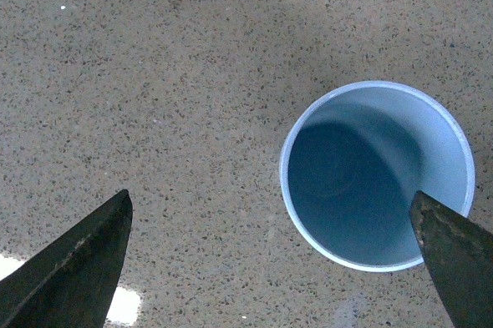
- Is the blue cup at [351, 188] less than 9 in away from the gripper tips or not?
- Yes.
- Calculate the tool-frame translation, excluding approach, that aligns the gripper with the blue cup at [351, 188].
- 2.9 in to the right, 3.2 in down.
